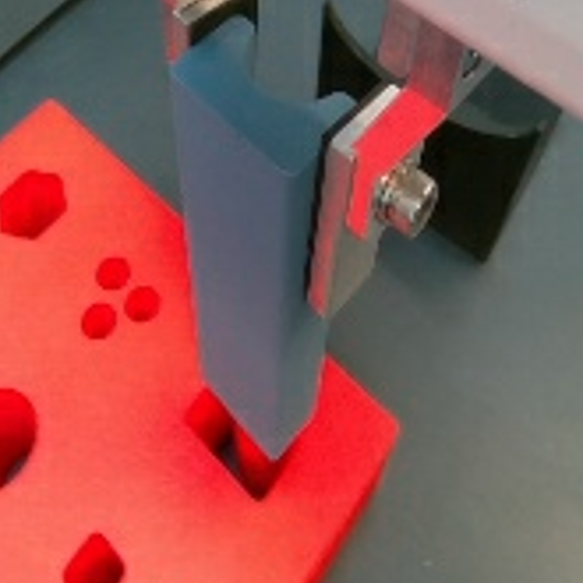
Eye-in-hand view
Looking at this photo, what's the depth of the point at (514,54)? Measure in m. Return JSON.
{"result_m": 0.070}

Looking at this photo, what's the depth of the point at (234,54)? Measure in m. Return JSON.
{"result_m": 0.129}

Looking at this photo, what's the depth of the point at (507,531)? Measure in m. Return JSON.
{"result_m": 0.259}

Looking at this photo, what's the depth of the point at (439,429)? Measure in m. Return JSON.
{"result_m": 0.279}

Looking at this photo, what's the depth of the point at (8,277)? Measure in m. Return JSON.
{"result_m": 0.248}

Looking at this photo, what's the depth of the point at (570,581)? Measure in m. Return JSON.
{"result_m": 0.251}

